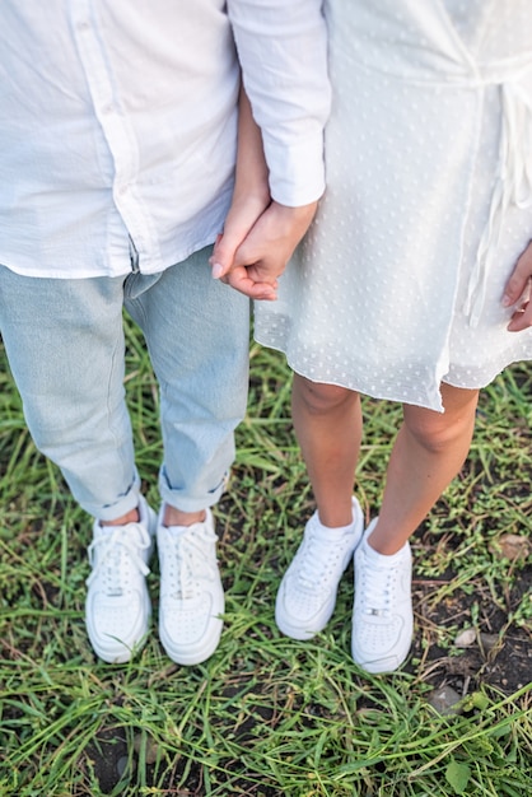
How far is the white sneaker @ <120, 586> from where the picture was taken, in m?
1.93

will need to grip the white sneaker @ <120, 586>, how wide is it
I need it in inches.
4

